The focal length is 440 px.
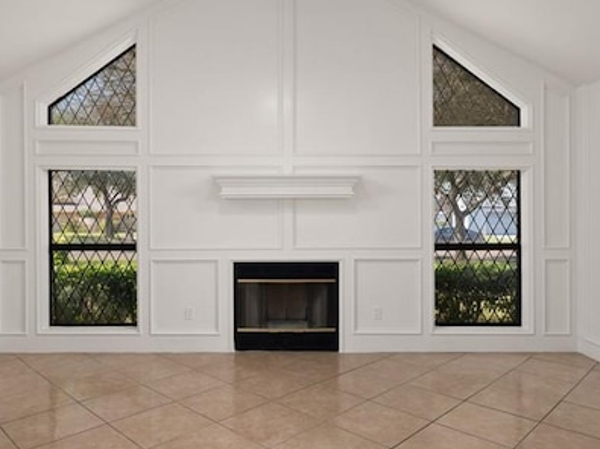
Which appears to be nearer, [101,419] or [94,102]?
[101,419]

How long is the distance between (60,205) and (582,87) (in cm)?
514

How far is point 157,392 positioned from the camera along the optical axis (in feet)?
10.4

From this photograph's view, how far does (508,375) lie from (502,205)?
165cm

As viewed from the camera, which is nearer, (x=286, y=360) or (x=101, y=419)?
(x=101, y=419)

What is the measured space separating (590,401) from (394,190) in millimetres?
2202

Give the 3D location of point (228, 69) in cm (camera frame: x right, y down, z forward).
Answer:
(-69, -150, 416)

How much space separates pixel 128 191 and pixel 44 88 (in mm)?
1245

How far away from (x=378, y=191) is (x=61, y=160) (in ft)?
10.0

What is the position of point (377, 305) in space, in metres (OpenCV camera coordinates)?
(0.73, 0.78, 4.25)

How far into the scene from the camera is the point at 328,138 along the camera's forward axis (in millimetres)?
4212

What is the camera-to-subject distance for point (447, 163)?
4.25 metres

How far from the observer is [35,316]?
4.06 meters

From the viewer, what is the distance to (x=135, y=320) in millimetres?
4258

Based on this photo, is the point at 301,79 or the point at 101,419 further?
the point at 301,79

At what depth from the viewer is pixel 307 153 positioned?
13.8ft

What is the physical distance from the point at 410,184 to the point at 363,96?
3.15 feet

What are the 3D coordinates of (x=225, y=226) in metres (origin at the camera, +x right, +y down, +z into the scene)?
(-0.72, 0.02, 4.18)

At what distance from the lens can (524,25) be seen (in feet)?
12.2

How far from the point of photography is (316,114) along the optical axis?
4.20m

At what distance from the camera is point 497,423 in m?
2.77
